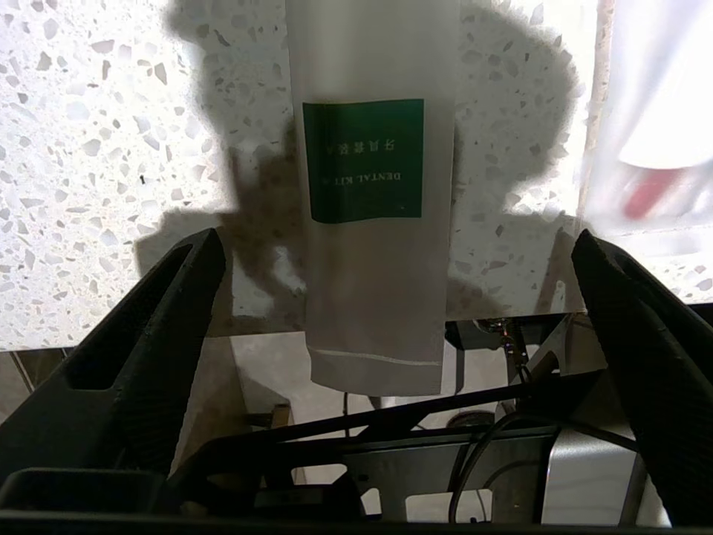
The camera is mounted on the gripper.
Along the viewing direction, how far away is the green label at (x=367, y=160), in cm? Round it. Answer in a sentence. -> The depth of the green label at (x=367, y=160) is 11 centimetres.
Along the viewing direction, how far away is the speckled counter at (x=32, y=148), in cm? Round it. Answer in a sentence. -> The depth of the speckled counter at (x=32, y=148) is 12 centimetres.
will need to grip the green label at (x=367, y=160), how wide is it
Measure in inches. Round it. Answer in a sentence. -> To fit around the green label at (x=367, y=160), the fingers should spread 1 inch.
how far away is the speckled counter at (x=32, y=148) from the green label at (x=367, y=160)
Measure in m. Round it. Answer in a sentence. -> Taking depth into account, the green label at (x=367, y=160) and the speckled counter at (x=32, y=148) are 0.08 metres apart.
